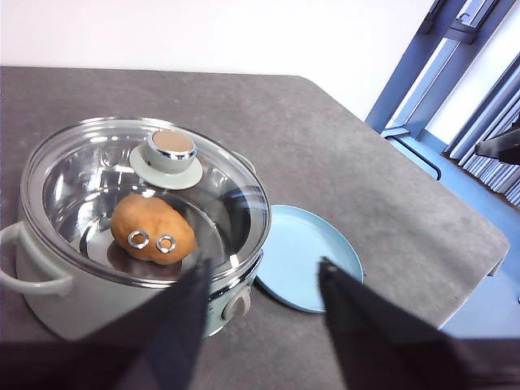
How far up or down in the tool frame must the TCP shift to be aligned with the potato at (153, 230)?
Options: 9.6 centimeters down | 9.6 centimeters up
9.6 centimeters down
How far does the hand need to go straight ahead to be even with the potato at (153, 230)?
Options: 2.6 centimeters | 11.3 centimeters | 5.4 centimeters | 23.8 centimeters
23.8 centimeters
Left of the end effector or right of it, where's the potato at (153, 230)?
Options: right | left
left
